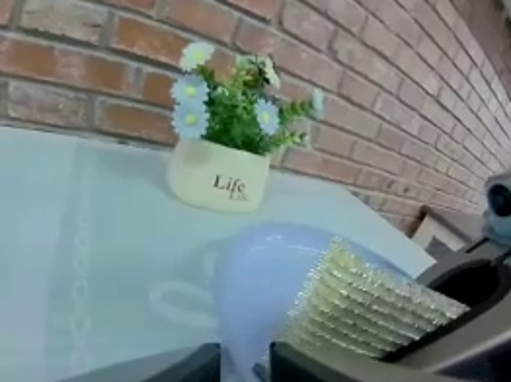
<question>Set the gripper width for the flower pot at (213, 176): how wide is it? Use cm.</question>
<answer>7.0 cm wide.</answer>
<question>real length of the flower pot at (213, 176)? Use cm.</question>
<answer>It's 11.6 cm long.</answer>
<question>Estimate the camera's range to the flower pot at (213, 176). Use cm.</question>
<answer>It's roughly 31.8 cm from the lens.</answer>
